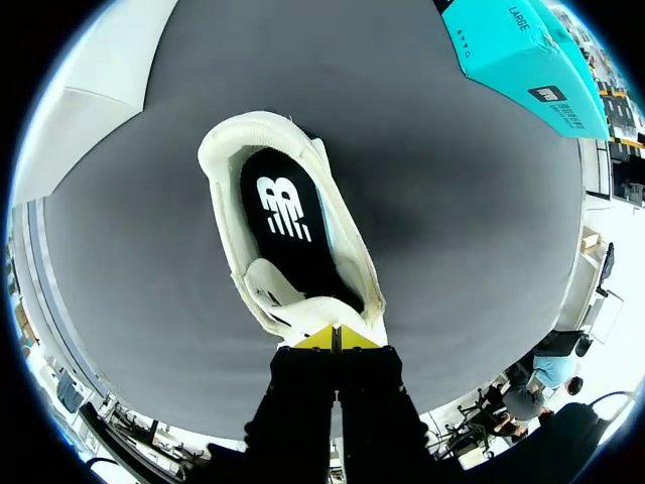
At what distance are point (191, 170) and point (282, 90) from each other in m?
0.119

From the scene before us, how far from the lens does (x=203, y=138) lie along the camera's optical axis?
157 mm

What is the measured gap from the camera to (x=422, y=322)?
0.264 meters

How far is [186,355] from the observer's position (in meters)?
0.224

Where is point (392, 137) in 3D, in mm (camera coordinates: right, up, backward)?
(55, 111, -187)

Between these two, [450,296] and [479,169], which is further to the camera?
[450,296]

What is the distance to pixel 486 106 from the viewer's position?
0.187 meters

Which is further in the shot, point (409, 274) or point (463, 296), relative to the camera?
point (463, 296)

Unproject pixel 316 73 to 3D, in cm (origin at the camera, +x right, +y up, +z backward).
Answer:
(-2.1, 17.3, -15.5)

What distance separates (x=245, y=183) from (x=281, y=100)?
9.5cm

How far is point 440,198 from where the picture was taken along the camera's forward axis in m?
0.215

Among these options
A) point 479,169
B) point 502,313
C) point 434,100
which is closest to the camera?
point 434,100

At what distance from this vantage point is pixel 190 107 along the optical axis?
0.467ft

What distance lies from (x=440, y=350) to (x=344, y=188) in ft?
0.980

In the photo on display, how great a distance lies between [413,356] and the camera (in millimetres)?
285

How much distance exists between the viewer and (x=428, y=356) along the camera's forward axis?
0.292 meters

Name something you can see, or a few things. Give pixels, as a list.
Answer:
- shoe [252,129]

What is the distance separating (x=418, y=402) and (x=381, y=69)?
22.53 inches
